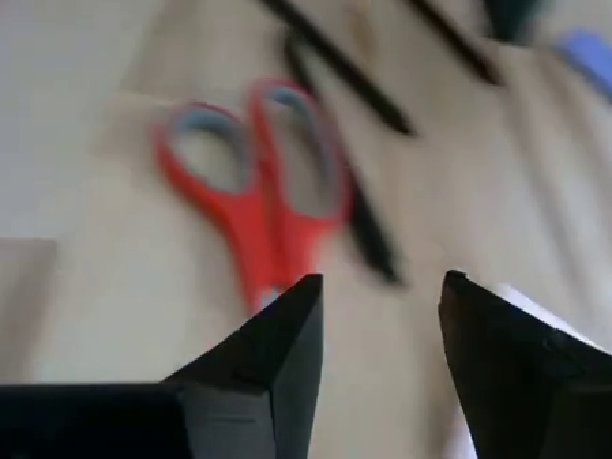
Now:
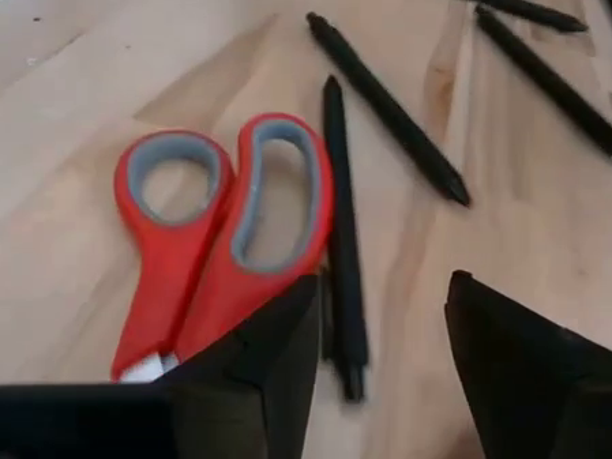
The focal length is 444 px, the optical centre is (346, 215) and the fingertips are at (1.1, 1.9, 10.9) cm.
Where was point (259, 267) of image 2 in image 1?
[310, 213]
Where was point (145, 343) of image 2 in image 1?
[262, 282]
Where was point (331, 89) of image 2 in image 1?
[288, 40]
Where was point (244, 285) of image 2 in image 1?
[309, 228]
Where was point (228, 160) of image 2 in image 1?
[245, 126]
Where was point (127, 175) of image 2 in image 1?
[174, 153]
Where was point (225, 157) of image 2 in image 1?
[241, 124]
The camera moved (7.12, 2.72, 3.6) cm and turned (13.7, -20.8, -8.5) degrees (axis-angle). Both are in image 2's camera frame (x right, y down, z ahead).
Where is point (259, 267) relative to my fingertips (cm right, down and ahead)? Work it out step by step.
Same point in image 1: (310, 213)
Lens distortion: small
Without the rotation = (310, 213) rotated by (-13.7, 20.8, 8.5) degrees = (469, 331)
Shift in x = 469 - 259 = 210 px
Pixels from centre = 469 - 346 = 123 px
Depth = (focal length · move right - pixels from centre · move ahead) / shift = (444 · 7.12 - 123 · 3.6) / 210 = (3161.28 - 442.8) / 210 = 2718.48 / 210 = 12.9 cm
Right of the camera = (x - centre x) · depth / focal length = (259 - 346) · 12.9 / 444 = -2.5 cm
Down from the camera = (y - centre y) · depth / focal length = (267 - 215) · 12.9 / 444 = 1.5 cm
Offset = (right, down, depth) - fingertips = (-2.5, 1.5, 12.9) - (1.1, 1.9, 10.9) = (-3.6, -0.4, 2.0) cm
Is that point where the fingertips would close? no
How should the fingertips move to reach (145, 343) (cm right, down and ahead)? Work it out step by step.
Same point in image 1: (262, 282)
Lens distortion: small
Without the rotation = (262, 282) rotated by (-13.7, 20.8, 8.5) degrees = (407, 395)
Shift in x = 407 - 145 = 262 px
Pixels from centre = 407 - 346 = 61 px
Depth = (focal length · move right - pixels from centre · move ahead) / shift = (444 · 7.12 - 61 · 3.6) / 262 = (3161.28 - 219.6) / 262 = 2941.68 / 262 = 11.2 cm
Right of the camera = (x - centre x) · depth / focal length = (145 - 346) · 11.2 / 444 = -5.1 cm
Down from the camera = (y - centre y) · depth / focal length = (343 - 215) · 11.2 / 444 = 3.2 cm
Offset = (right, down, depth) - fingertips = (-5.1, 3.2, 11.2) - (1.1, 1.9, 10.9) = (-6.2, 1.3, 0.3) cm
Is that point where the fingertips would close? no
